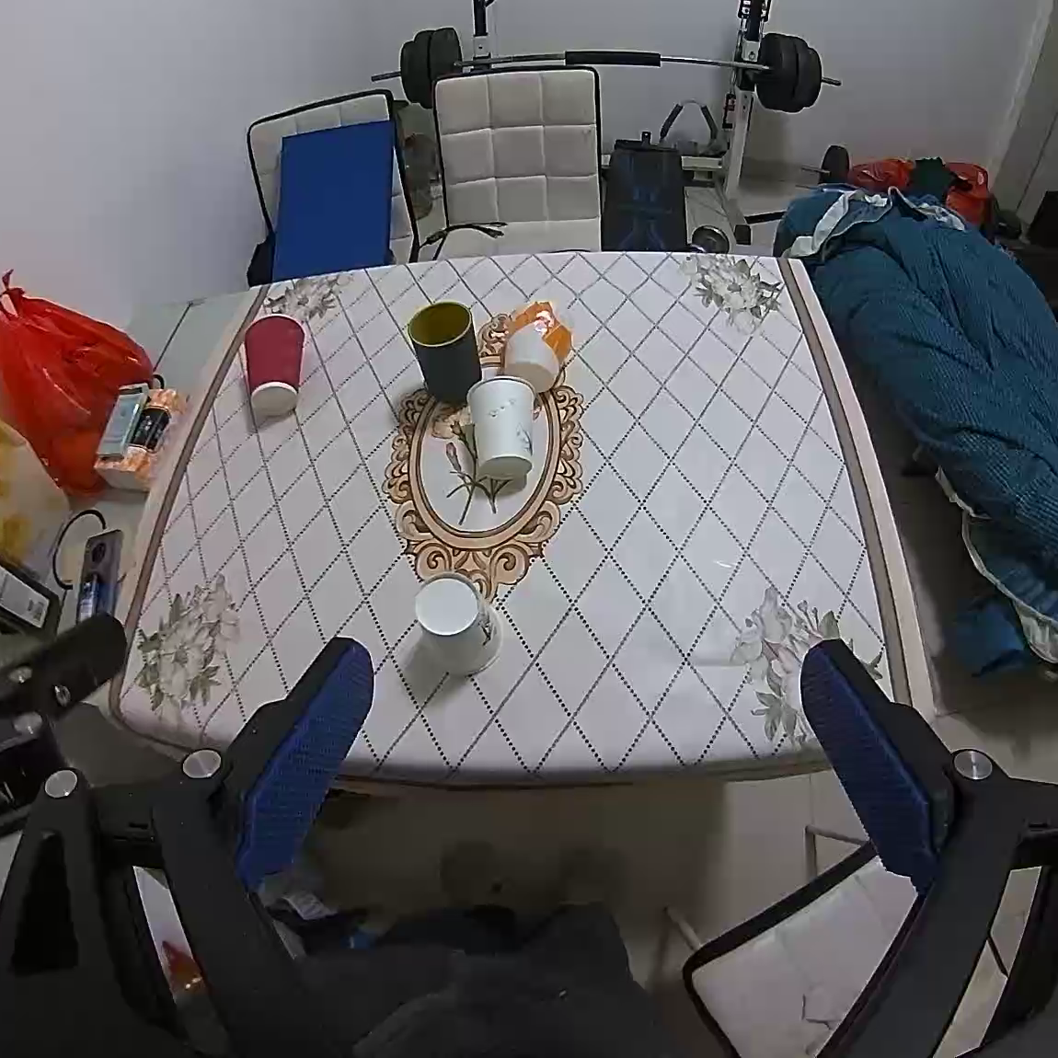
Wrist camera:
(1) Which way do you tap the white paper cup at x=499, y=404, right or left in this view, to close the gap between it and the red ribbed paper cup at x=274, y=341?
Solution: Left
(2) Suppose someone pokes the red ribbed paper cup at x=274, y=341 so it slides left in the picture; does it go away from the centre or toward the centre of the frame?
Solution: Away from the centre
